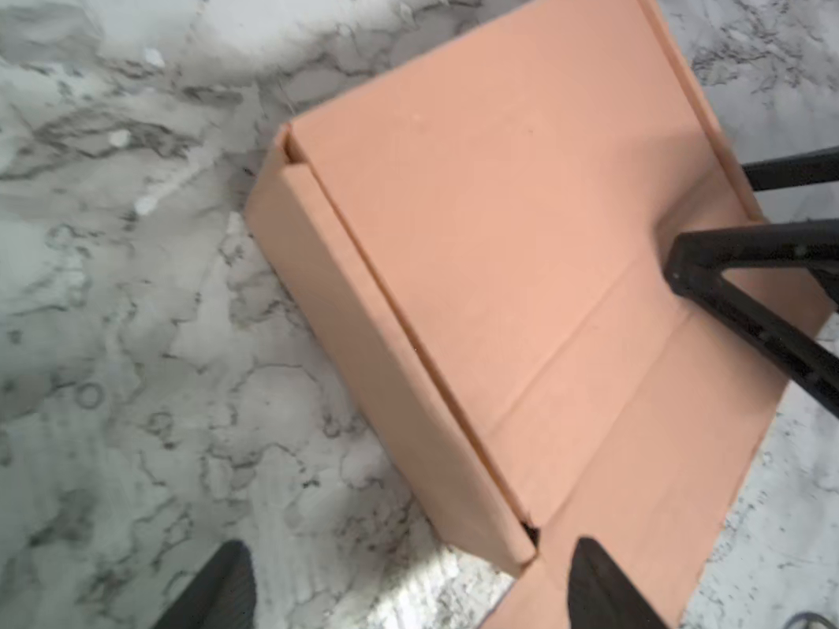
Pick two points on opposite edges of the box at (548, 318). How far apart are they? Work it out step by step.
Physical span ≈ 14.2 cm
Opposite edges: (430, 52), (680, 613)
Span in the image = sqrt((680 - 430)^2 + (613 - 52)^2) = 614 px
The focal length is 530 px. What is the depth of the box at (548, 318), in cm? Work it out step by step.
Depth = focal length * physical span / span in the image = 530 * 14.2 / 614 = 12.3 cm
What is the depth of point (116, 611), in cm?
11.1
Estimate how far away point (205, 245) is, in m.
0.134
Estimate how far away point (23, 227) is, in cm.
11.7
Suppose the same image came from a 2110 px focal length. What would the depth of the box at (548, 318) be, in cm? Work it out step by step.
Depth = focal length * physical span / span in the image = 2110 * 14.2 / 614 = 48.8 cm
